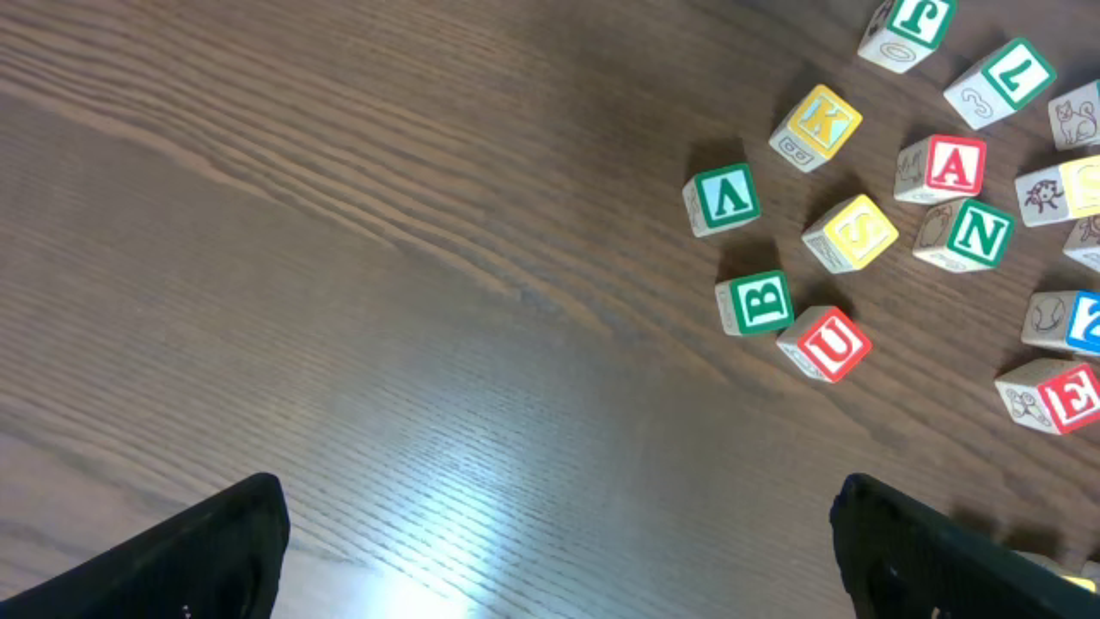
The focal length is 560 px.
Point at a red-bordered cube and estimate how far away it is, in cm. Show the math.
Location: (822, 343)
Endpoints: (798, 318), (851, 370)
Apparent size = √((851 − 798)² + (370 − 318)²) = 74 px
Physical size ≈ 3.8 cm
Distance = focal length × physical size / apparent size = 560 × 3.8 / 74 = 28.8 cm
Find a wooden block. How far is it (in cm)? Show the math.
Location: (1014, 74)
Endpoints: (982, 61), (1020, 108)
Apparent size = √((1020 − 982)² + (108 − 61)²) = 60 px
Physical size ≈ 3.2 cm
Distance = focal length × physical size / apparent size = 560 × 3.2 / 60 = 29.9 cm
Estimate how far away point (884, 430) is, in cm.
32.3
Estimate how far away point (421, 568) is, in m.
0.330
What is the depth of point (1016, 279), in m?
0.322
